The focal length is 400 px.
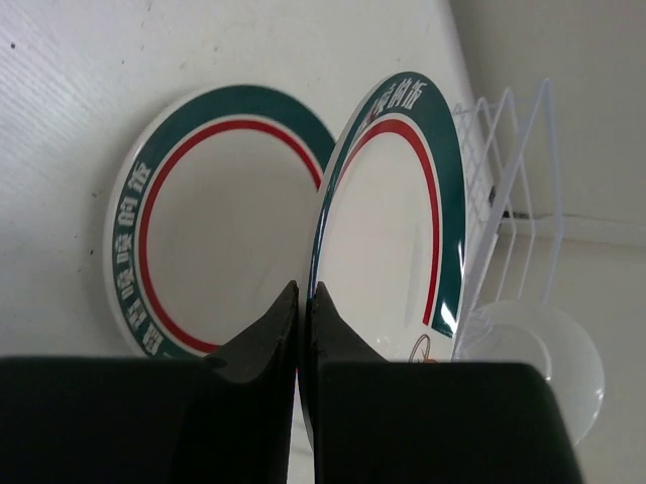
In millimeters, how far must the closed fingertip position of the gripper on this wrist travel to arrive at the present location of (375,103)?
81

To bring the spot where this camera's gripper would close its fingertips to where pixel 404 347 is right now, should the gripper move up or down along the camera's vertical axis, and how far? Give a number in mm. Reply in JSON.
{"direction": "down", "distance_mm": 43}

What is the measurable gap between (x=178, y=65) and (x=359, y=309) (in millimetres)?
168

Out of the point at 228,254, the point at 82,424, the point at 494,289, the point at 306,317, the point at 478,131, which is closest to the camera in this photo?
the point at 82,424

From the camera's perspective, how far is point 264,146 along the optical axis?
0.895 feet

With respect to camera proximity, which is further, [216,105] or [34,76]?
[216,105]

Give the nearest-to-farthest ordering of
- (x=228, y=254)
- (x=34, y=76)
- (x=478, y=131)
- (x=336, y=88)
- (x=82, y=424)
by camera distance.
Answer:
1. (x=82, y=424)
2. (x=34, y=76)
3. (x=228, y=254)
4. (x=336, y=88)
5. (x=478, y=131)

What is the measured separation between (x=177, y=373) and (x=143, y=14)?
0.740 ft

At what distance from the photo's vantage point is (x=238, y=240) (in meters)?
0.268

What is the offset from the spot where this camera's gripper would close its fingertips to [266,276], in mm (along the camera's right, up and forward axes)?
(-35, -5, 144)

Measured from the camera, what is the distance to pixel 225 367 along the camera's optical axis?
0.073m

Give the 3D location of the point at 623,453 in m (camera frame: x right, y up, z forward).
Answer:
(0.422, -0.289, 0.550)

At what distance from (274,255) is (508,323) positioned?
1.102 ft

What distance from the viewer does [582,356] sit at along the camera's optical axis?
0.423 metres

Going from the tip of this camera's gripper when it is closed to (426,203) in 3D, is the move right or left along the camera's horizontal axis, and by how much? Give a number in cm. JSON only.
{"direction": "right", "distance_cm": 6.7}

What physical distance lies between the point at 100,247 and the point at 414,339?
18.5cm

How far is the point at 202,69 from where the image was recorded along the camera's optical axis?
9.10 inches

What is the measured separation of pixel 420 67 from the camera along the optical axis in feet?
1.420

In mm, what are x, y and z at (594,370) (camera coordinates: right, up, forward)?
(284, -129, 410)

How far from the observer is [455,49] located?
0.498m

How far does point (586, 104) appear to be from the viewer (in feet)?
1.726

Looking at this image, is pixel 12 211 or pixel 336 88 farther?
pixel 336 88

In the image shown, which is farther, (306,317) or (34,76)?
(34,76)

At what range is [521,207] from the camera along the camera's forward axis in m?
0.747

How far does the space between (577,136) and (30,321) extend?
670 millimetres

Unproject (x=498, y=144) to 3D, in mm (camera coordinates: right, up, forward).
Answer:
(286, 169, 643)
